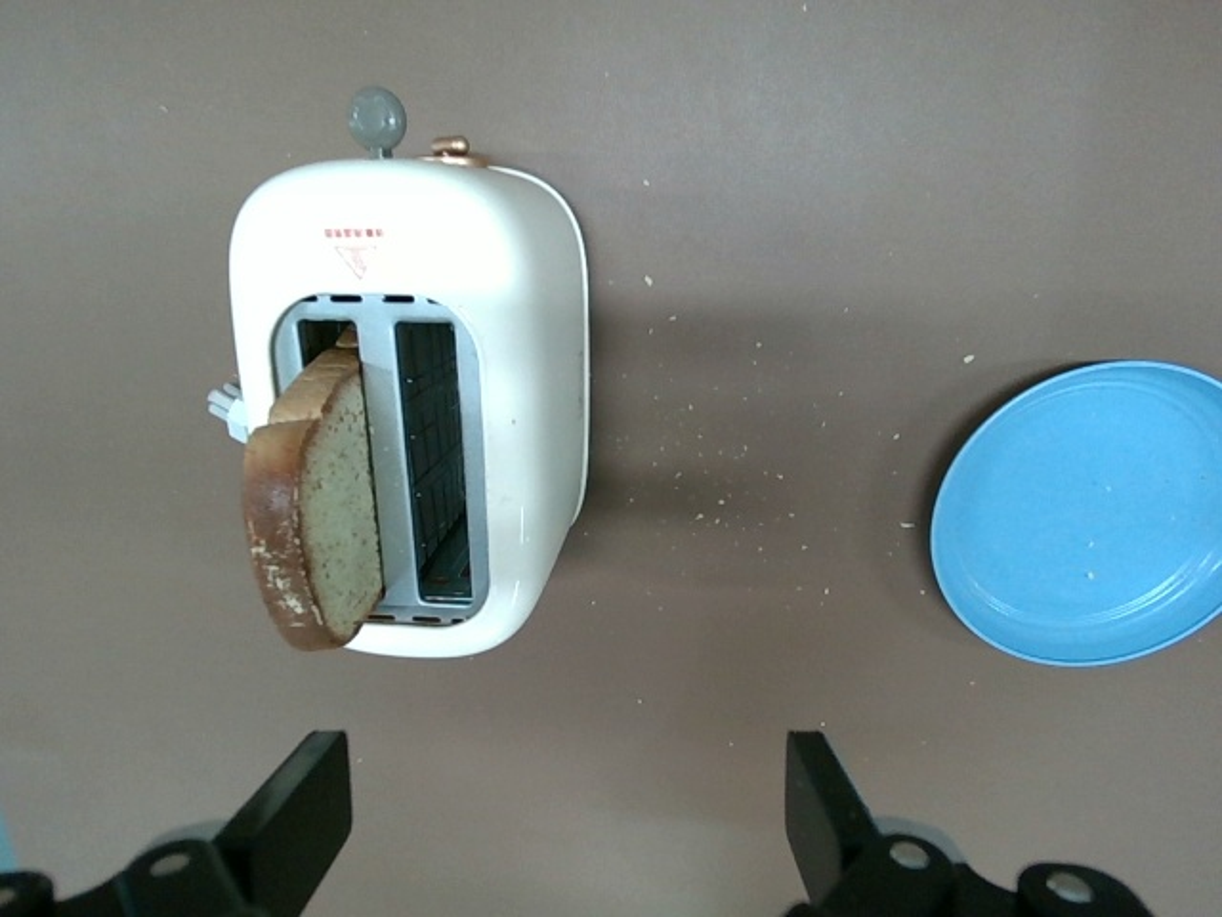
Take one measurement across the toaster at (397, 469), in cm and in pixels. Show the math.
Real size ≈ 21.6 cm
Edge pixels: (394, 654), (404, 159)
Size in pixels = sqrt((404 - 394)^2 + (654 - 159)^2) = 495 px
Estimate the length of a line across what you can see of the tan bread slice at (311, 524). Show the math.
Real size ≈ 10.3 cm
Edge pixels: (296, 378), (324, 648)
Size in pixels = sqrt((324 - 296)^2 + (648 - 378)^2) = 271 px
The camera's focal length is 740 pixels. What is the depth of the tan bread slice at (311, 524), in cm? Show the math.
Distance = focal length * real size / size in pixels = 740 * 10.3 / 271 = 28.1 cm
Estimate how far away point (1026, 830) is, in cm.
54.9
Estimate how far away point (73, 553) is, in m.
0.541
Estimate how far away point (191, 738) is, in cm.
59.0
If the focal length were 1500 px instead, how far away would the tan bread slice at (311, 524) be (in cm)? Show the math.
Distance = focal length * real size / size in pixels = 1500 * 10.3 / 271 = 57.0 cm
